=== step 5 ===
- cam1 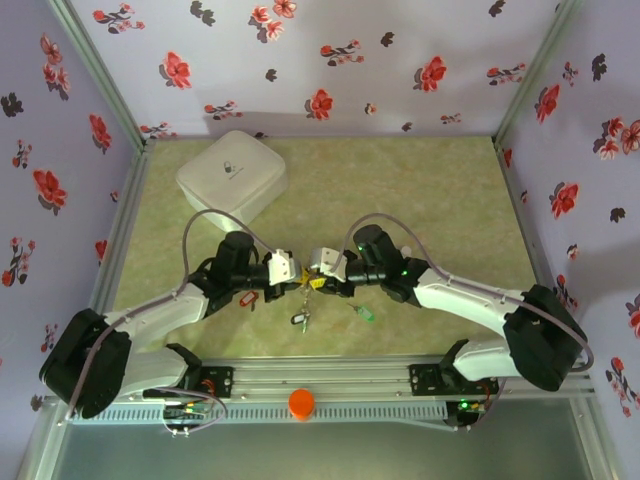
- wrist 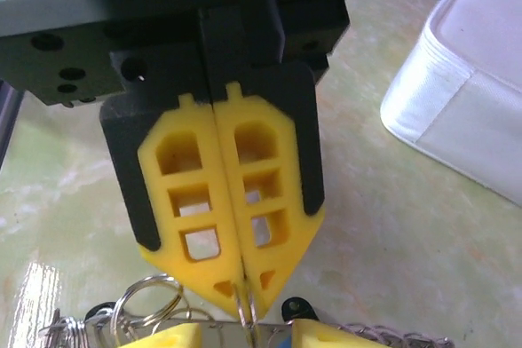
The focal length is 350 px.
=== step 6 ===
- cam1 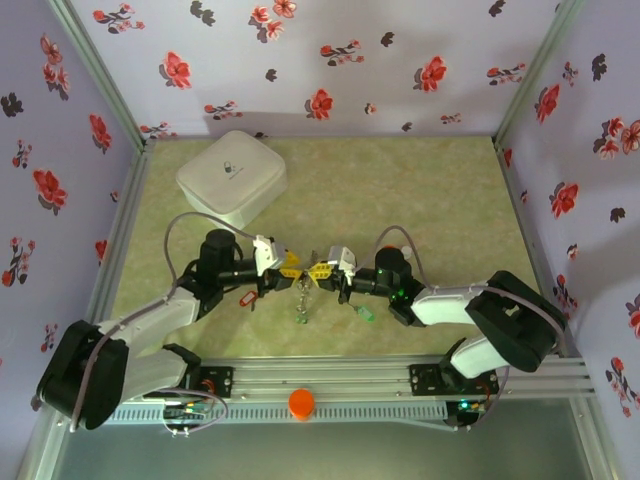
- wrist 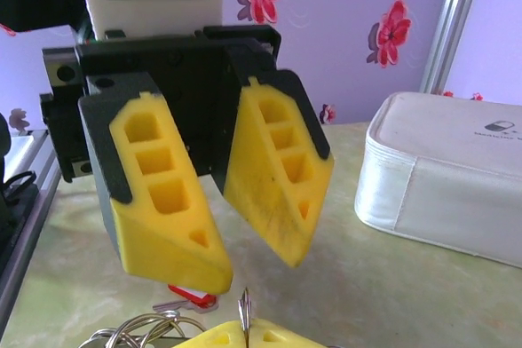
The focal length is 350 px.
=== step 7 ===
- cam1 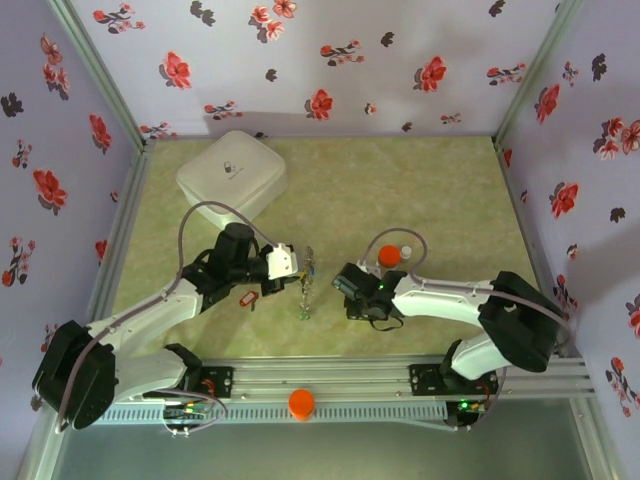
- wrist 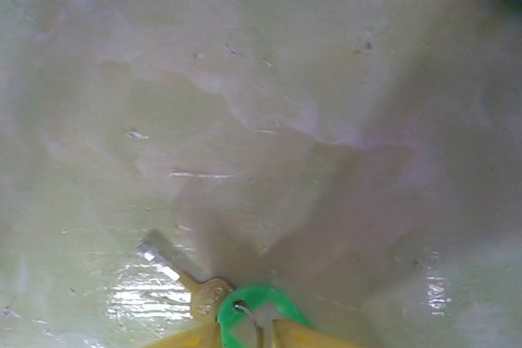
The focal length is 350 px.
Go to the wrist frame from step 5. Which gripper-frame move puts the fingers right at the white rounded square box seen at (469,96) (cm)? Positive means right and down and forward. (18.7, -3.4, 22.5)
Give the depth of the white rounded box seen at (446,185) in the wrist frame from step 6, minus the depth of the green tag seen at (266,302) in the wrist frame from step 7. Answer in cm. 22.1
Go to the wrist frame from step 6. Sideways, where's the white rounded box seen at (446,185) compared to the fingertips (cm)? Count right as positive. 18.8
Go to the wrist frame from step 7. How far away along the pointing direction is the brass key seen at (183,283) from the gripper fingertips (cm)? 1.1
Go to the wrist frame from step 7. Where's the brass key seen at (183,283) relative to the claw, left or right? left
